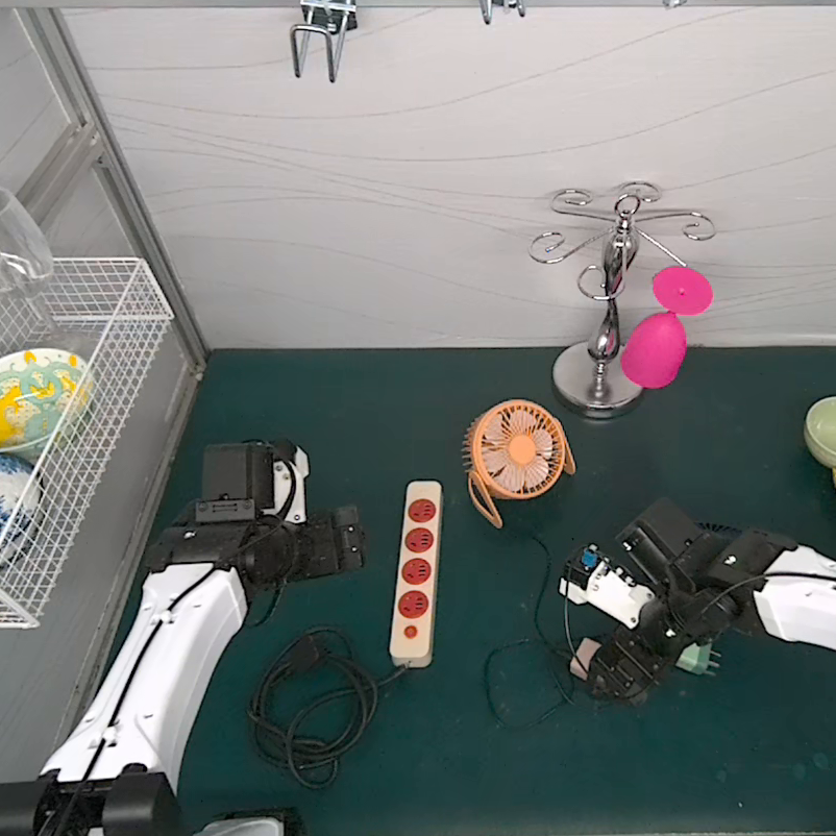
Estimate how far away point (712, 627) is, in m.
0.643
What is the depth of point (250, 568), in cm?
60.3
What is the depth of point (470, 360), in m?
1.214
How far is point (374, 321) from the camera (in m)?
1.221
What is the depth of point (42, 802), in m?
0.405
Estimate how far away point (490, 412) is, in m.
0.997
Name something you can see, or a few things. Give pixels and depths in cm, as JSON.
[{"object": "pink plastic goblet", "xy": [654, 355], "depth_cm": 101.7}, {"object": "chrome cup holder stand", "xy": [593, 379], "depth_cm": 118.9}, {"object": "yellow green patterned plate", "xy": [23, 398], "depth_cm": 72.3}]
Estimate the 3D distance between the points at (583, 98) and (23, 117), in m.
0.653
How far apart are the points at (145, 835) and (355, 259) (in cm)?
84.0
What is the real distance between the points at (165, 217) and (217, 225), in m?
0.075
